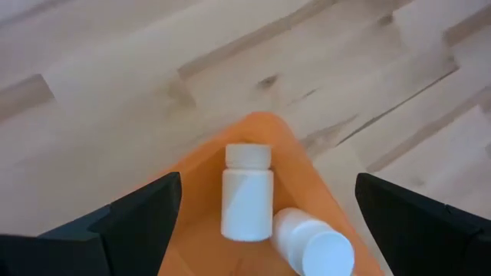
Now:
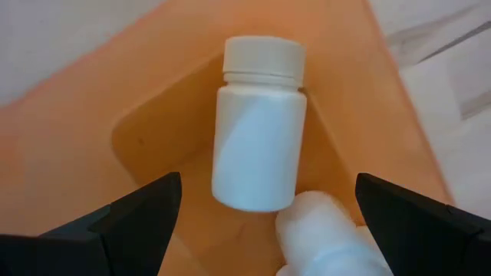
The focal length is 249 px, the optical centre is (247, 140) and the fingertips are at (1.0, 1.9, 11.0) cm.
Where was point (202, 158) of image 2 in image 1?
[208, 217]
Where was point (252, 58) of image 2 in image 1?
[243, 156]
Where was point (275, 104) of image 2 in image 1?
[257, 177]
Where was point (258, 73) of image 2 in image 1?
[246, 162]
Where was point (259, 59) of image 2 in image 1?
[247, 156]
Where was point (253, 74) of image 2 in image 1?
[243, 162]
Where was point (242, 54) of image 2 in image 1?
[236, 153]
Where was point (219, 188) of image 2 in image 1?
[229, 229]
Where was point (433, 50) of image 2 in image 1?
[343, 137]
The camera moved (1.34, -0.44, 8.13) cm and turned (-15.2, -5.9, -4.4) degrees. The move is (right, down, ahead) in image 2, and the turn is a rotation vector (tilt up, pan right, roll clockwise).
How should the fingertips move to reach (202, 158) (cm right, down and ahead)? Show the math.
In image 1: (208, 217)
Lens distortion: small
Corrected for the turn = (208, 217) rotated by (15.2, 5.9, 4.4) degrees = (232, 146)
Disparity in x = 232 - 202 = 30 px
Pixels from centre = 232 - 247 = -15 px
Depth = (focal length * move right - pixels from centre * move ahead) / disparity = (249 * 1.34 - (-15) * 8.13) / 30 = (333.66 - (-121.95)) / 30 = 455.61 / 30 = 15.2 cm
Right of the camera = (x - centre x) * depth / focal length = (202 - 247) * 15.2 / 249 = -2.7 cm
Down from the camera = (y - centre y) * depth / focal length = (158 - 140) * 15.2 / 249 = 1.1 cm
From the fingertips = (right, down, depth) - fingertips = (-2.7, 1.1, 15.2) - (1.0, 1.9, 11.0) = (-3.7, -0.8, 4.2) cm
Between the fingers? no
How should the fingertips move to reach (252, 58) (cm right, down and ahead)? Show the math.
In image 1: (243, 156)
Lens distortion: small
Corrected for the turn = (243, 156) rotated by (15.2, 5.9, 4.4) degrees = (270, 90)
Disparity in y = 90 - 58 = 32 px
Pixels from centre = 90 - 140 = -50 px
Depth = (focal length * move down - pixels from centre * move ahead) / disparity = (249 * (-0.44) - (-50) * 8.13) / 32 = (-109.56 - (-406.5)) / 32 = 296.94 / 32 = 9.3 cm
Right of the camera = (x - centre x) * depth / focal length = (252 - 247) * 9.3 / 249 = 0.2 cm
Down from the camera = (y - centre y) * depth / focal length = (58 - 140) * 9.3 / 249 = -3.1 cm
From the fingertips = (right, down, depth) - fingertips = (0.2, -3.1, 9.3) - (1.0, 1.9, 11.0) = (-0.8, -5.0, -1.7) cm
Between the fingers? no
